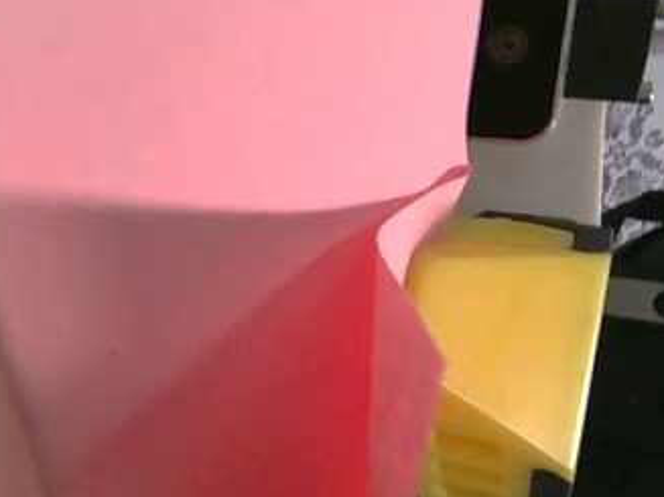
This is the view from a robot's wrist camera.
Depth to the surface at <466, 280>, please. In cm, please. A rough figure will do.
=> ~11 centimeters.
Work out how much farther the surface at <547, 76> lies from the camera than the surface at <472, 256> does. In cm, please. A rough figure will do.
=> ~5 centimeters.
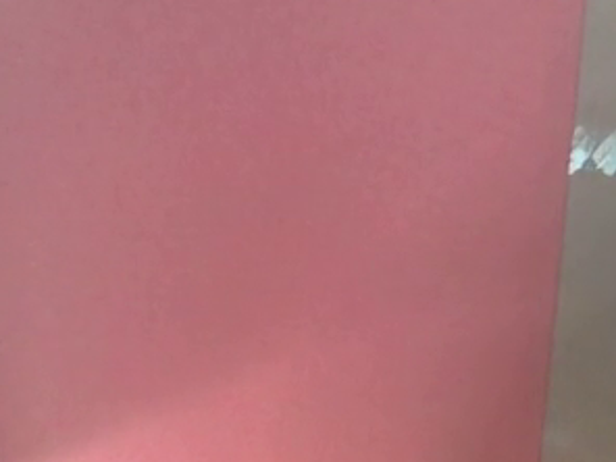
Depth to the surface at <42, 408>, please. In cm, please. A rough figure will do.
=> ~13 centimeters.
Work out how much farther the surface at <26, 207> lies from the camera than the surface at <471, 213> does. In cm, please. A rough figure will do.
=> ~5 centimeters.
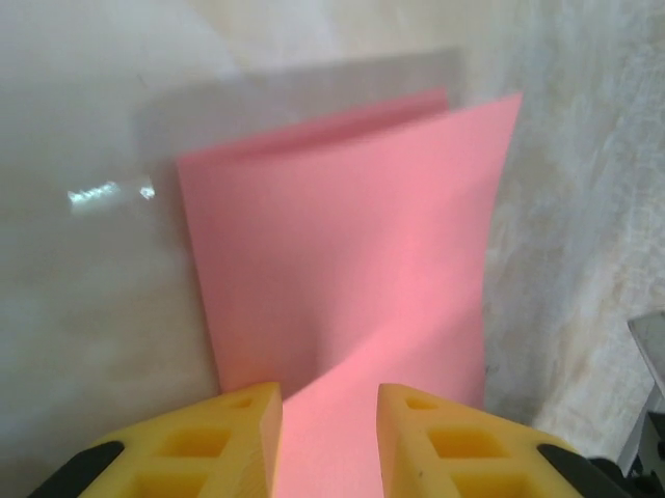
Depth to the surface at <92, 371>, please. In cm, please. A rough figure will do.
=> ~7 centimeters.
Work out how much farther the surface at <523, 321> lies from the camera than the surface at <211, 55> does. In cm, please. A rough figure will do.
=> ~11 centimeters.
